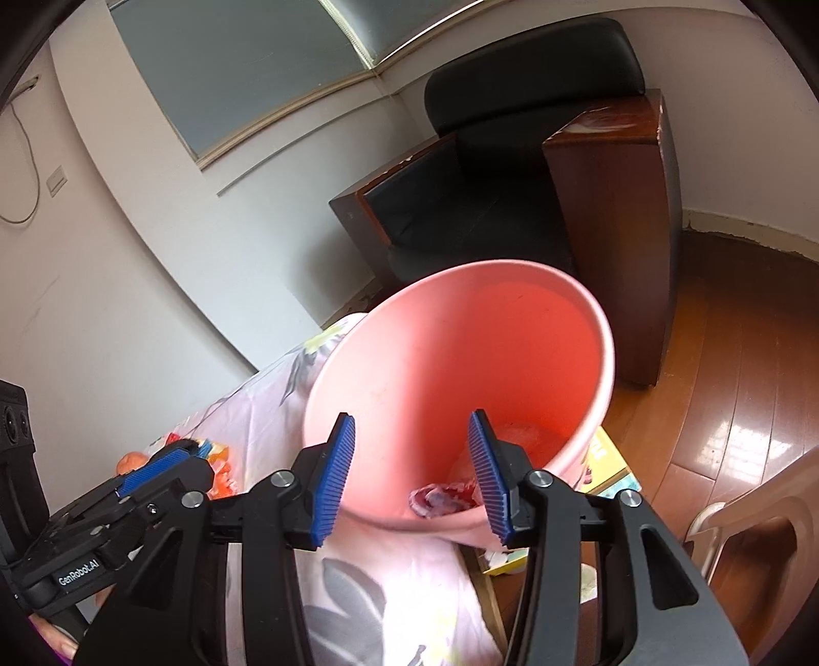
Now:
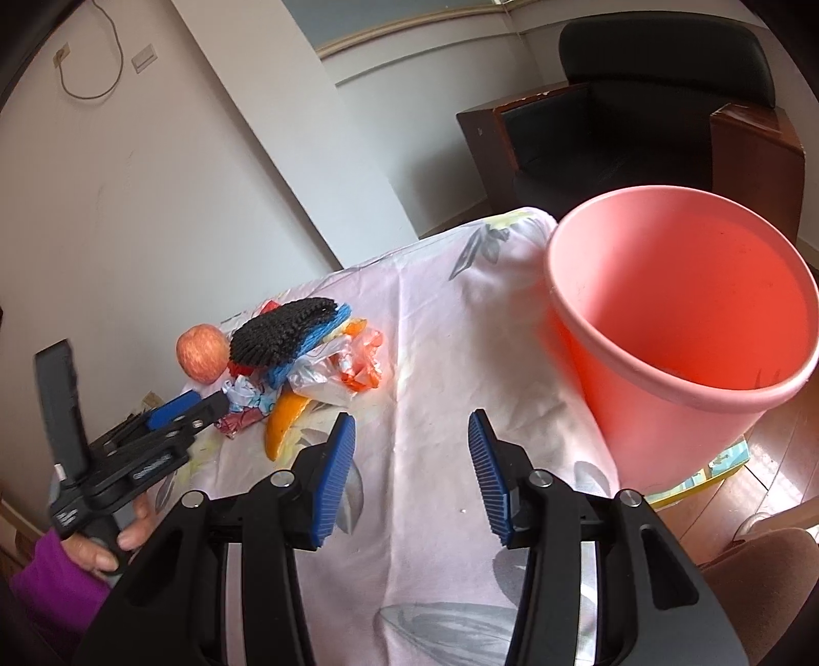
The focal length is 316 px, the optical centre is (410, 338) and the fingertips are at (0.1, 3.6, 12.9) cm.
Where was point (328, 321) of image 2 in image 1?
[195, 457]
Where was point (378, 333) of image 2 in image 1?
[231, 460]
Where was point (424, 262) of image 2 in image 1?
[266, 389]
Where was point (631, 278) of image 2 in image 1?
[446, 364]
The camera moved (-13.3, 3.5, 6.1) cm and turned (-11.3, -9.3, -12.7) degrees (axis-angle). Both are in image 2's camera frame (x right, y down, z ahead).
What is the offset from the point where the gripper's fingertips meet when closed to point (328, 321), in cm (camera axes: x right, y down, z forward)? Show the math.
Same point in image 1: (195, 457)
Lens distortion: too large to triangulate
Depth by eye: about 24.8 cm
Right of the camera: about -6.6 cm
Down from the camera: about -1.3 cm
Offset = (right, down, depth) - fingertips = (-6.6, -1.3, 24.8) - (0.1, 3.6, 12.9) = (-6.7, -4.9, 11.9) cm
Would the fingertips close on that exact spot? no
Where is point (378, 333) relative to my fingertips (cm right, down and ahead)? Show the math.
Same point in image 1: (231, 460)
Lens distortion: too large to triangulate
Depth by eye: about 24.0 cm
Right of the camera = (x - centre x) * depth / focal length = (378 - 410) * 24.0 / 316 = -2.4 cm
Down from the camera = (y - centre y) * depth / focal length = (333 - 338) * 24.0 / 316 = -0.4 cm
Offset = (right, down, depth) - fingertips = (-2.4, -0.4, 24.0) - (0.1, 3.6, 12.9) = (-2.5, -4.0, 11.1) cm
Would the fingertips close on that exact spot? no
